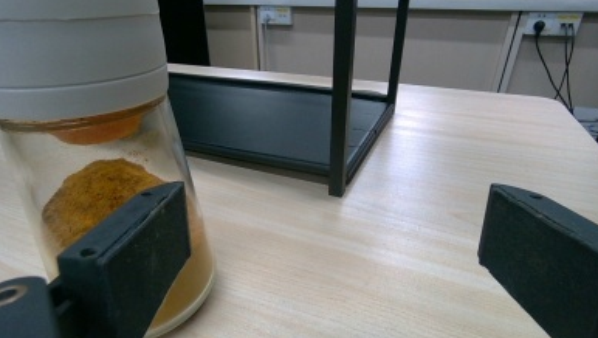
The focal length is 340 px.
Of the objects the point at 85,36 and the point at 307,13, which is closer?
the point at 85,36

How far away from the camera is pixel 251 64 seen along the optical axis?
1831 mm

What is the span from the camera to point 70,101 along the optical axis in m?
0.118

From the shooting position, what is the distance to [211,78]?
0.606m

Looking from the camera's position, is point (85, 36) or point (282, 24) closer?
point (85, 36)

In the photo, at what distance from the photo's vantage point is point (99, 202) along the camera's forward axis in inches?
5.30

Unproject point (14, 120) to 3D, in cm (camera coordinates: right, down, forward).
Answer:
(-10.0, -1.7, 11.9)

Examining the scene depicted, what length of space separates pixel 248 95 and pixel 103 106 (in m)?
0.431

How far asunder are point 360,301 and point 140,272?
162mm

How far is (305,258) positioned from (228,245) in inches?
2.29

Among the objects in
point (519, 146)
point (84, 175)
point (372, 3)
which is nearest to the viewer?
point (84, 175)

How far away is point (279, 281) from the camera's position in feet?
0.714

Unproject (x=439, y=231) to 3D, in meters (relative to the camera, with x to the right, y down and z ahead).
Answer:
(0.110, 0.049, 0.263)

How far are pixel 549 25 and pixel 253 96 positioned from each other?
125.1cm

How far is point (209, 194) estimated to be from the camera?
30.9cm

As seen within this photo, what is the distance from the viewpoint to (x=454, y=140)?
41.8cm

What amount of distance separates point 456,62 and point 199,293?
1.490 m

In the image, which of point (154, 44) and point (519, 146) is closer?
point (154, 44)

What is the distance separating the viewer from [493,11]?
4.128 ft

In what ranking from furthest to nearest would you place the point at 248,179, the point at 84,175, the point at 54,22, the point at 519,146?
the point at 519,146 → the point at 248,179 → the point at 84,175 → the point at 54,22

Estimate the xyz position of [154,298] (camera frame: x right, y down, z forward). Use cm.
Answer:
(-3.2, 2.9, 7.5)

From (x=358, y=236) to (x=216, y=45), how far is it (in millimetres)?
1848

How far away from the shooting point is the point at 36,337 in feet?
0.146
